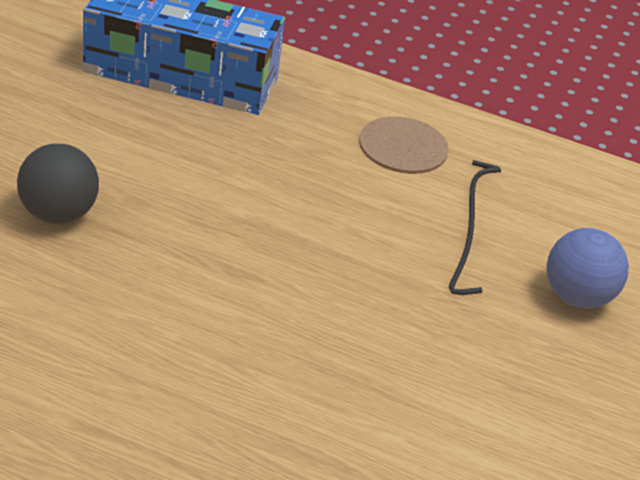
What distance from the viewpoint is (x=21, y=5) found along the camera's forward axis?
1285 mm

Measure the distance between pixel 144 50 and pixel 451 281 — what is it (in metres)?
0.38

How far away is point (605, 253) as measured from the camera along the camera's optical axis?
0.99m

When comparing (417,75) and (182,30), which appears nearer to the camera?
(182,30)

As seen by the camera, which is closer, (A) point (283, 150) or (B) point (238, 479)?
(B) point (238, 479)

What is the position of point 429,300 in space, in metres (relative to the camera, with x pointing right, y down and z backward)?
(0.090, 0.050, -1.020)

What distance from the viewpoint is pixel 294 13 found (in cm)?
269.5

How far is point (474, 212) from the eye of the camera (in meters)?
1.11

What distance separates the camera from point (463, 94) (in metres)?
2.54

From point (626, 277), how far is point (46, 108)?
548 millimetres

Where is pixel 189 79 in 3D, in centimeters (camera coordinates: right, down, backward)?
(-12.5, -15.3, -118.1)

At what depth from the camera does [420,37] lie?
2.68 meters

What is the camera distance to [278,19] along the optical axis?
46.79 inches

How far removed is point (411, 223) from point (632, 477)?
305 mm

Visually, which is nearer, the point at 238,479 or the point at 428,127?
the point at 238,479

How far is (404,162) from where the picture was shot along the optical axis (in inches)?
45.42

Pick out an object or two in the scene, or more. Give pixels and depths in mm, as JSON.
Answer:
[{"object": "ball", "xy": [57, 183], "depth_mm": 989}]

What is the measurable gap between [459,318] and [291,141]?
0.858 ft
